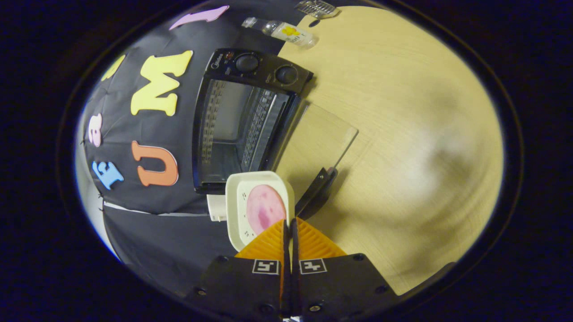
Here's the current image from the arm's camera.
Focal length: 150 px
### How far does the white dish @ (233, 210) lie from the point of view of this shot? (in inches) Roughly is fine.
9

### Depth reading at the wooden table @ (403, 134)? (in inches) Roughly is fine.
5

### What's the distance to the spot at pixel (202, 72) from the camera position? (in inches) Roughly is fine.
16

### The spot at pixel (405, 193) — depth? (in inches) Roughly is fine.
5

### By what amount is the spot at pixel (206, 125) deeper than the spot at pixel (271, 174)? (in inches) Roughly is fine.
2

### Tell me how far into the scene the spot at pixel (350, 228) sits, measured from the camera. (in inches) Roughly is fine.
7

